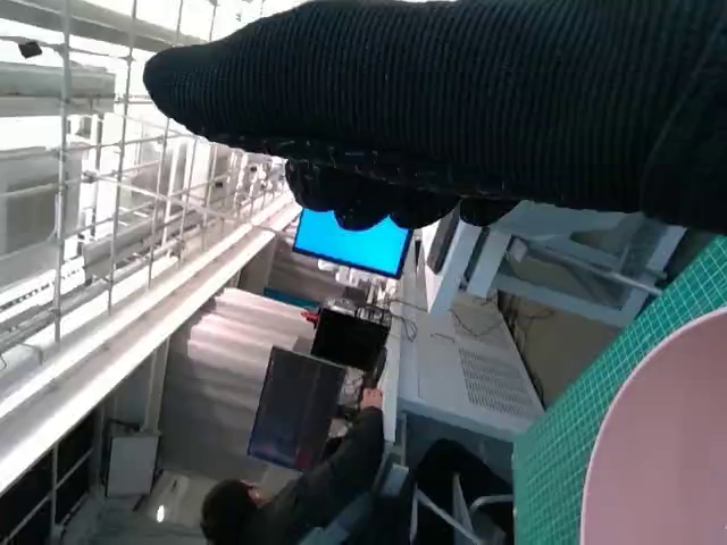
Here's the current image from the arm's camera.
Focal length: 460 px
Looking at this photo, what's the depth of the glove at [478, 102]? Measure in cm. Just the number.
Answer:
6.0
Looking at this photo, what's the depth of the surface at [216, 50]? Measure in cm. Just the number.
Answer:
7.4
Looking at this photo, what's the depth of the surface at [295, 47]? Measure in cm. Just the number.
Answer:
6.7
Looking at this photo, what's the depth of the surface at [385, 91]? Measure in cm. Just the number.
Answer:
6.3
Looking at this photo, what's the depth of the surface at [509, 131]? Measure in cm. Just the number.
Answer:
6.0
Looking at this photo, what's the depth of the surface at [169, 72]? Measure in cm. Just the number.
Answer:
7.7
